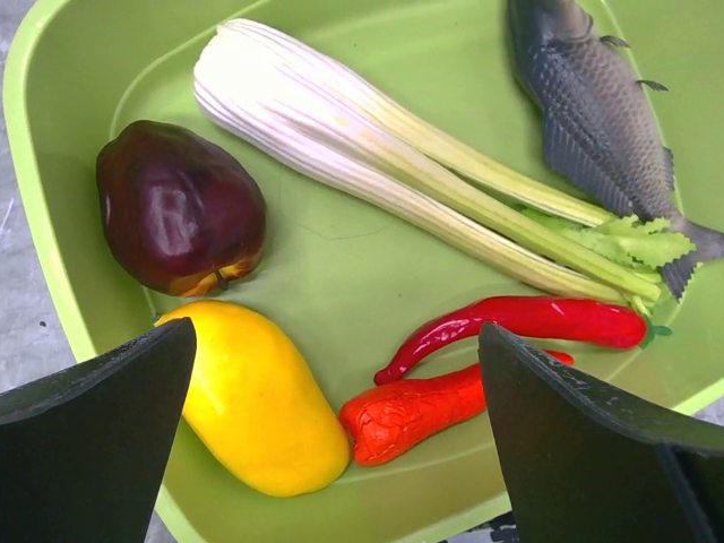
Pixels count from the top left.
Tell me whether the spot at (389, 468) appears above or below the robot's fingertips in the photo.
below
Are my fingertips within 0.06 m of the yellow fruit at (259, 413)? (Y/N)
N
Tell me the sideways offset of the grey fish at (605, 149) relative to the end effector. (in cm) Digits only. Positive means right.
14.7
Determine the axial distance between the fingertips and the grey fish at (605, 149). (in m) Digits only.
0.151
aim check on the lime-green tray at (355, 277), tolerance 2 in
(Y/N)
N
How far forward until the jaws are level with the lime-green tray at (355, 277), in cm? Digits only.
9.9
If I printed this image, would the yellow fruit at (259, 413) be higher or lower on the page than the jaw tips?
lower
